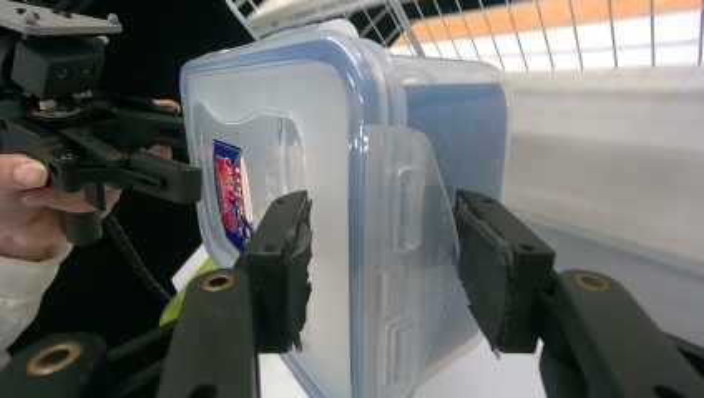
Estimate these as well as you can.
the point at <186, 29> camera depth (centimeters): 93
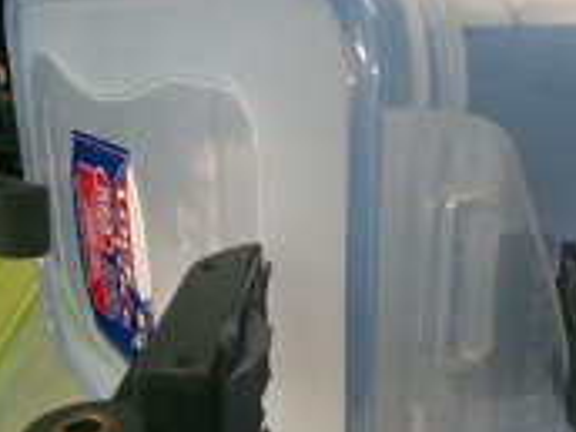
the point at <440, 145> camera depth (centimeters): 9
